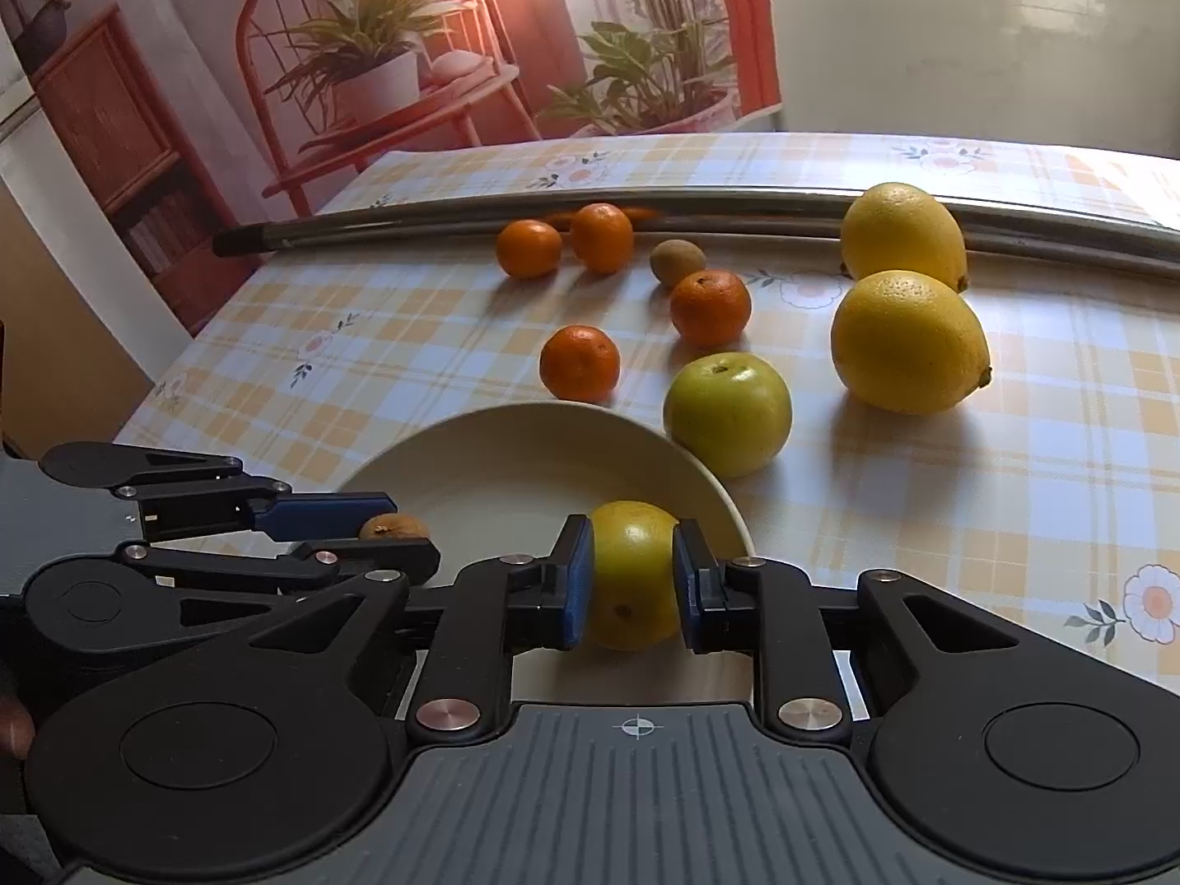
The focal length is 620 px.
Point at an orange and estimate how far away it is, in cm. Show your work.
Pixel: (578, 359)
Edges: (539, 363), (619, 363)
Size in the image = 619 - 539 = 80 px
Physical size ≈ 3.6 cm
Depth = focal length · physical size / size in the image = 620 · 3.6 / 80 = 27.9 cm
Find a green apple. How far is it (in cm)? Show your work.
Pixel: (729, 403)
Edges: (682, 369), (779, 450)
Size in the image = √((779 - 682)² + (450 - 369)²) = 126 px
Physical size ≈ 4.7 cm
Depth = focal length · physical size / size in the image = 620 · 4.7 / 126 = 23.1 cm
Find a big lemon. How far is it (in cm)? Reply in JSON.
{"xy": [633, 597], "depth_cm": 14.6}
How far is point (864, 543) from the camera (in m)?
0.203
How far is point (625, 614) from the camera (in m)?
0.148
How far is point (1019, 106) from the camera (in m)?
1.073
